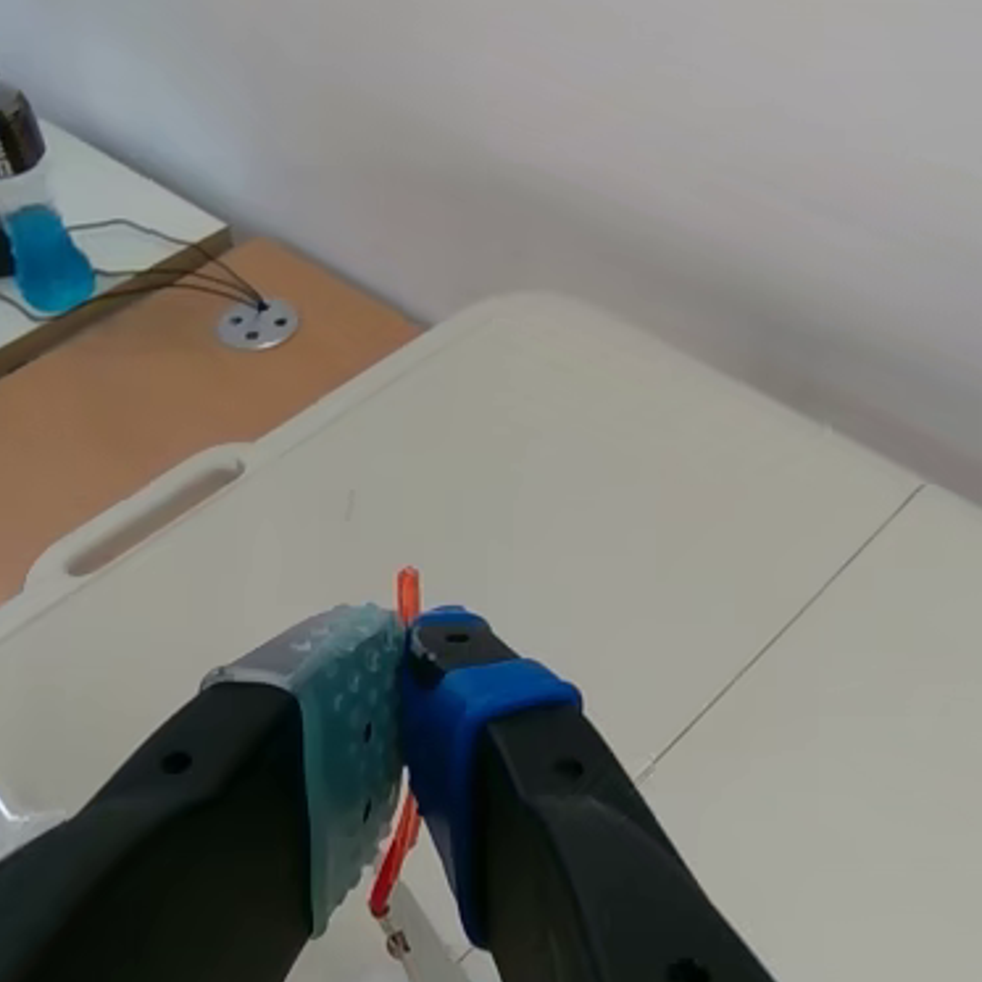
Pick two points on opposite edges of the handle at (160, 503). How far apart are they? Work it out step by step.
True size ≈ 13.5 cm
Edge pixels: (25, 589), (252, 446)
Size in pixels = √((252 - 25)² + (589 - 446)²) = 268 px
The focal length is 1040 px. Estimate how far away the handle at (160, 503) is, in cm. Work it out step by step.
Depth = focal length · true size / size in pixels = 1040 · 13.5 / 268 = 52.4 cm
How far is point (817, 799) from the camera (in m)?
0.404
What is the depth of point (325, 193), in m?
0.933
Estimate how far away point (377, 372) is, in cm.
56.6
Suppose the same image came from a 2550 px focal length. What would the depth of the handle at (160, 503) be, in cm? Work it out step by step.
Depth = focal length · true size / size in pixels = 2550 · 13.5 / 268 = 128.5 cm
